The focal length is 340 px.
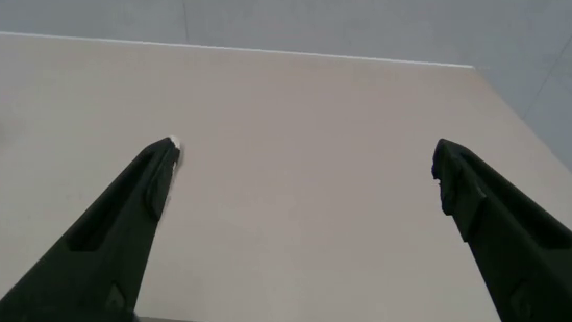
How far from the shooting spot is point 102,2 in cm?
69.0

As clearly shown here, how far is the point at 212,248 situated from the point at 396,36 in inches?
23.19

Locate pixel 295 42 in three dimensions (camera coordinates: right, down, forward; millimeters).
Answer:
(19, -252, 724)

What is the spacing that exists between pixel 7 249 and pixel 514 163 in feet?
1.965

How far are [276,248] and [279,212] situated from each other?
46 millimetres

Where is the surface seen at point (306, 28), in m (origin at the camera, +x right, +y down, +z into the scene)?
(0.042, -0.275, 0.707)

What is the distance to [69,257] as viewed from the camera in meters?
0.074

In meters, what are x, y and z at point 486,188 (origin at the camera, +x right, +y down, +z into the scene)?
(0.057, 0.008, 0.099)

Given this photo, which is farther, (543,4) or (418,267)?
(543,4)

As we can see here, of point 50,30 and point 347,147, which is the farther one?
point 50,30

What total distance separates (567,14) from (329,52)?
46.4 centimetres

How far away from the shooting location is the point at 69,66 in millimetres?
569

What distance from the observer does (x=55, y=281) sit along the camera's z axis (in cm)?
6.8

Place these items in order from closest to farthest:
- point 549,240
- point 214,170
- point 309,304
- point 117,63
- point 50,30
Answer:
point 549,240 < point 309,304 < point 214,170 < point 117,63 < point 50,30

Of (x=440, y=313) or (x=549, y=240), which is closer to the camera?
(x=549, y=240)

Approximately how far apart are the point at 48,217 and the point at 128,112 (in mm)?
185

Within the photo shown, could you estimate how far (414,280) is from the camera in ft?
1.090

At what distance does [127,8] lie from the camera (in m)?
0.697

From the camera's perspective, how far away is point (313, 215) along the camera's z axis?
37.9 cm

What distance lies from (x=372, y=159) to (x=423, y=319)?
0.200 meters

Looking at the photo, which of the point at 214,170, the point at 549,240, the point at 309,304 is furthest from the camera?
the point at 214,170

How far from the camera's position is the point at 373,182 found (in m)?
0.419

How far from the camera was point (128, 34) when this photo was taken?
0.723m
